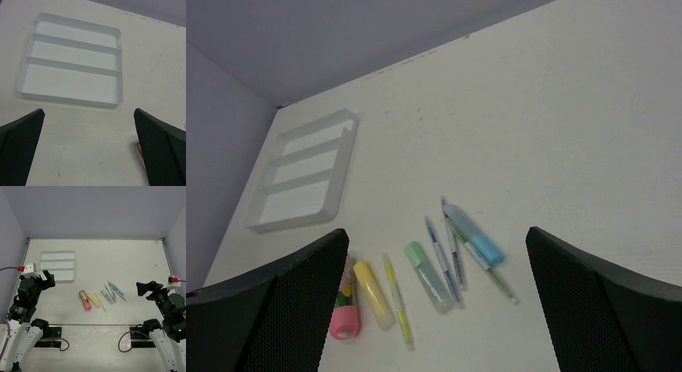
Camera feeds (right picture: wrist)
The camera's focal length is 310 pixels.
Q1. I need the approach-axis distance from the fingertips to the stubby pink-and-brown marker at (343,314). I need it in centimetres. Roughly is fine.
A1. around 6 centimeters

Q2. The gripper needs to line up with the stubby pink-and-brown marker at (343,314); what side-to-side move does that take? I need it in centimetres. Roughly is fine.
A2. left 14 centimeters

